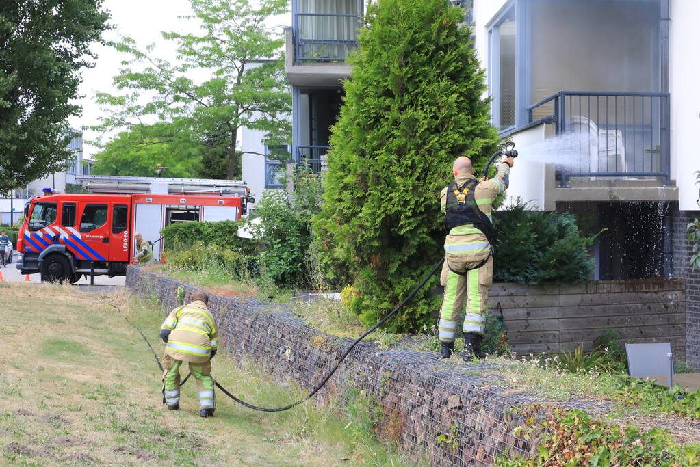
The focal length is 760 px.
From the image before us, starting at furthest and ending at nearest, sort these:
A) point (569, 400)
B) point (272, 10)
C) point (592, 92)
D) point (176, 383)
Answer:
point (272, 10) > point (592, 92) > point (176, 383) > point (569, 400)

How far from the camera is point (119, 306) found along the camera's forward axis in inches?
660

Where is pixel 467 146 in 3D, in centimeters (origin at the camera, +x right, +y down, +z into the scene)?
(108, -80, 704)

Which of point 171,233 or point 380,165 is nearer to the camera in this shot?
point 380,165

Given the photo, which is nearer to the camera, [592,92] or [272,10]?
[592,92]

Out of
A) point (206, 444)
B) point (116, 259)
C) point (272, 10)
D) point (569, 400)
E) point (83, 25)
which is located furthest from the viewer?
point (272, 10)

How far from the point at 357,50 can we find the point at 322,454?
4129mm

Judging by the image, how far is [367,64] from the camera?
24.3ft

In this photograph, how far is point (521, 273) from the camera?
8445 mm

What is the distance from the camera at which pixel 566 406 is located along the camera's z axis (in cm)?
418

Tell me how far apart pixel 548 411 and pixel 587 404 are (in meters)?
0.29

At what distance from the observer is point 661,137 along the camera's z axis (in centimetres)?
966

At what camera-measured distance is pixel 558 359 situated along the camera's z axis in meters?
8.15

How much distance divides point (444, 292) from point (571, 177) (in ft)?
12.4

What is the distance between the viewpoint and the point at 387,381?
602 cm

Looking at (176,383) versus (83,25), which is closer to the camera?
(176,383)

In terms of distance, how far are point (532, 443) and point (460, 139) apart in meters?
3.45

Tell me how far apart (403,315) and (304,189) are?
22.9 feet

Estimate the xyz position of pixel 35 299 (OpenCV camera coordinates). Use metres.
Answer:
(-6.63, 1.40, 16.06)

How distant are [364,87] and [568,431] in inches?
171

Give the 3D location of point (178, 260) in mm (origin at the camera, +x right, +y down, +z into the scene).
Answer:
(-4075, 633, 18062)

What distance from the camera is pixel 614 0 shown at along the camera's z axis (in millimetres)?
11117

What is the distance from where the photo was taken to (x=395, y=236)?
7242 millimetres
